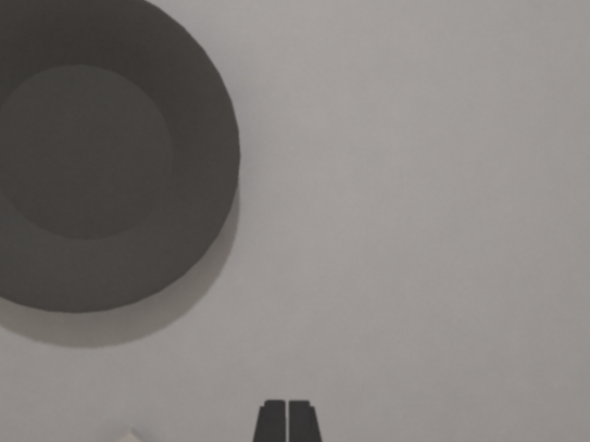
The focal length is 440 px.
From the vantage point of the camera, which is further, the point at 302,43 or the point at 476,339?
the point at 476,339

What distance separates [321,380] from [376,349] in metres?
0.036

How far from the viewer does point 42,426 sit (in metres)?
0.217

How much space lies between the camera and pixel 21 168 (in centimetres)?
20.5

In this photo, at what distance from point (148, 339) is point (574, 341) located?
0.816ft

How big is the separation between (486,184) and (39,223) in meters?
0.236

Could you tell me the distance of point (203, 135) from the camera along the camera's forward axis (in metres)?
0.211

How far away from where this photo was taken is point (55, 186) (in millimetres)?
208

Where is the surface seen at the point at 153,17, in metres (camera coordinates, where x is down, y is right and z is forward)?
(-0.092, -0.064, 0.199)

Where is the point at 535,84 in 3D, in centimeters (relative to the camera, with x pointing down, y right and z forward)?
(-7.6, 13.4, 25.3)

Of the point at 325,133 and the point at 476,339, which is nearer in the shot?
the point at 325,133

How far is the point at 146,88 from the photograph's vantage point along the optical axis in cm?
21.2

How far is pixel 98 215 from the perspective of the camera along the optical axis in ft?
0.697

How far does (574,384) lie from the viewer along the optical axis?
270mm

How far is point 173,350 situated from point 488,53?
23.4 centimetres

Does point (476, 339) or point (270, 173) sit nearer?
point (270, 173)

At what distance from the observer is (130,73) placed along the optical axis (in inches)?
8.26

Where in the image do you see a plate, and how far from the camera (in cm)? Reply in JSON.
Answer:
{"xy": [75, 144], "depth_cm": 20.9}
